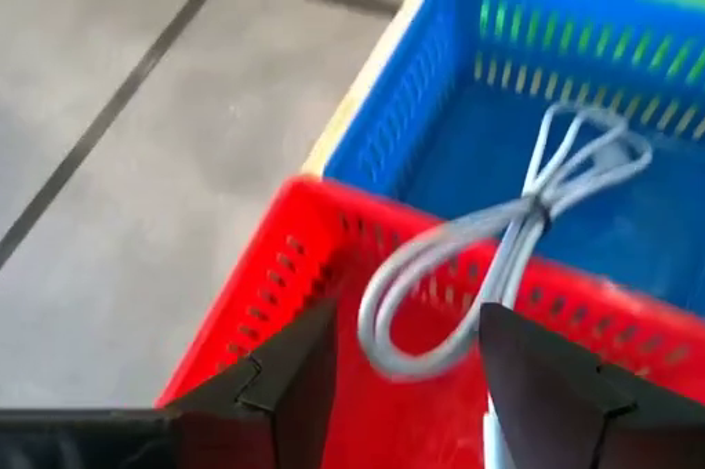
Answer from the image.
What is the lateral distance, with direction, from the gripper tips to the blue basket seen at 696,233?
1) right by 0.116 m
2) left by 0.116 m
1)
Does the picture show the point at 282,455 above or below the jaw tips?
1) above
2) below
2)
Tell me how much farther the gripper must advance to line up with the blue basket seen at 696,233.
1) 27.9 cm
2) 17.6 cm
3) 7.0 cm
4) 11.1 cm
3)
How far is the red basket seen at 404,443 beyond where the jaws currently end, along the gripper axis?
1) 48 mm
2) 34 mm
2)
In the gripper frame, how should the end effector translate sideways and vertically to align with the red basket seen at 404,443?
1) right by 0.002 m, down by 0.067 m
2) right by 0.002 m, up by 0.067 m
1)
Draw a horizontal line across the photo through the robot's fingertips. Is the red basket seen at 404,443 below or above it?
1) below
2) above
1)
